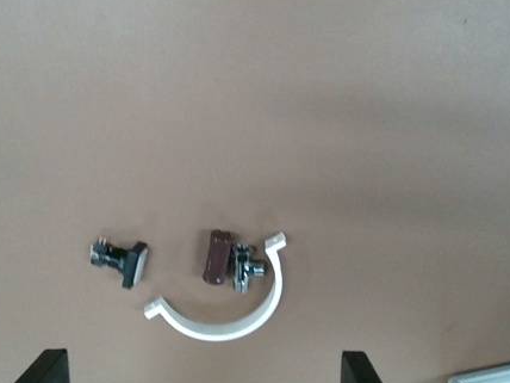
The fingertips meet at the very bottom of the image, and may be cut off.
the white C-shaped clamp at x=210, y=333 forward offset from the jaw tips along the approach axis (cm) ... 42.0
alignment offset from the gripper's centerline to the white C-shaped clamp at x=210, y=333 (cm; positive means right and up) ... (-2.1, -14.4)
